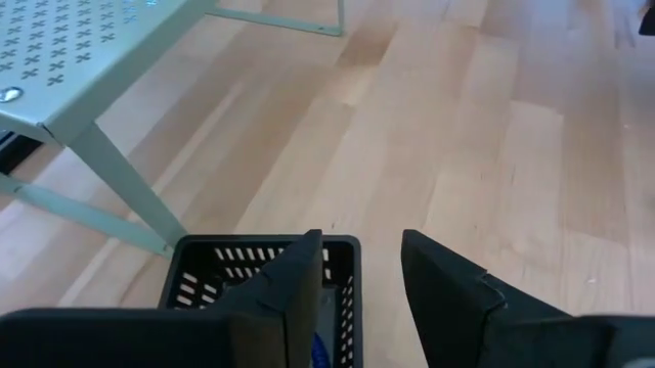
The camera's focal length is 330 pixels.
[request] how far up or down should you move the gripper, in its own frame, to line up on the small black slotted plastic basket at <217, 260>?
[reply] down 2.5 in
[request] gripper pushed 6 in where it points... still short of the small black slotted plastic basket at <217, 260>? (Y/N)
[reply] N
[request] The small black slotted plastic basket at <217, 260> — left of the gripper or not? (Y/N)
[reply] Y
